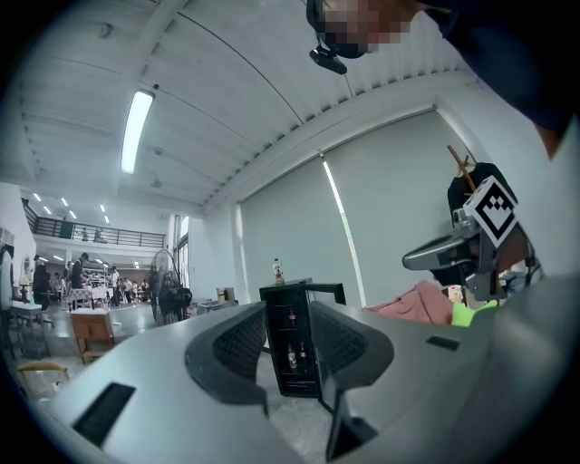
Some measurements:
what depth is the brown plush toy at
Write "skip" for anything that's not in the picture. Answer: skip
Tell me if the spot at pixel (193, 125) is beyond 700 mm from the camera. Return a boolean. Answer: true
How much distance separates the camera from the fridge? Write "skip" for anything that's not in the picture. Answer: around 1010 mm
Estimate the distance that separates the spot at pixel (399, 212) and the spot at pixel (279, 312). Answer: around 1549 mm
